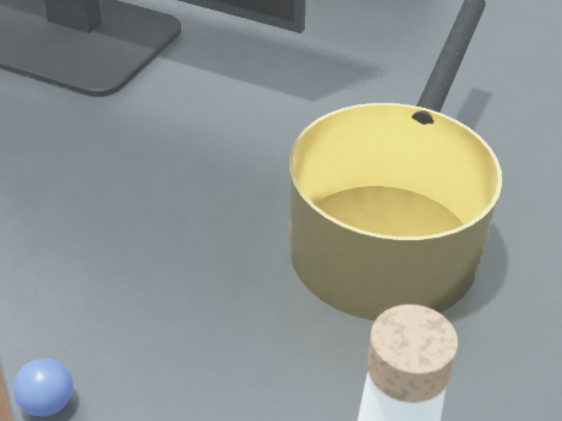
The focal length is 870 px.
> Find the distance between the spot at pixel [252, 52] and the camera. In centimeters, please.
98.4 centimeters
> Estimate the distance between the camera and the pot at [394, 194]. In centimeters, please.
80.3 centimeters
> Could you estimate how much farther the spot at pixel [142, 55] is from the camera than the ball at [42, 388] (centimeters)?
35.1 centimeters
